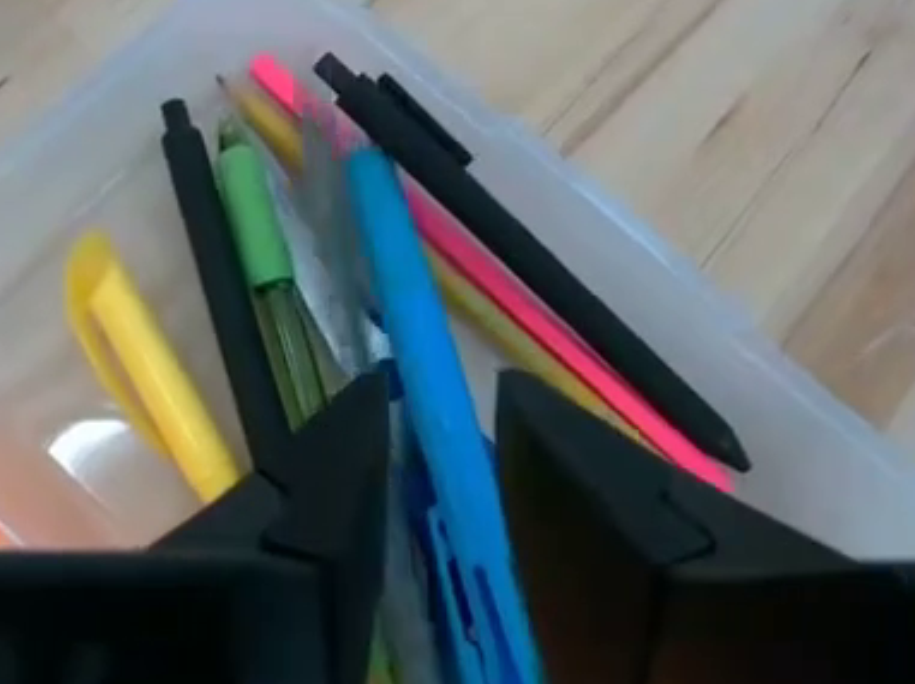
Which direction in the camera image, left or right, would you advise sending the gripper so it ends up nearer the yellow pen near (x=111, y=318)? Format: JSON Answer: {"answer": "left"}
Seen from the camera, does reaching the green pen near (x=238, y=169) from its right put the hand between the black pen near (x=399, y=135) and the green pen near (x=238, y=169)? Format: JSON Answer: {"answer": "yes"}
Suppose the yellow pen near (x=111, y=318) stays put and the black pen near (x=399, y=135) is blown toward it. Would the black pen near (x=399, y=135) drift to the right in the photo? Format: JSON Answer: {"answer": "no"}
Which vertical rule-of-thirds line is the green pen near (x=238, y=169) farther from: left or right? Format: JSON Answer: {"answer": "right"}
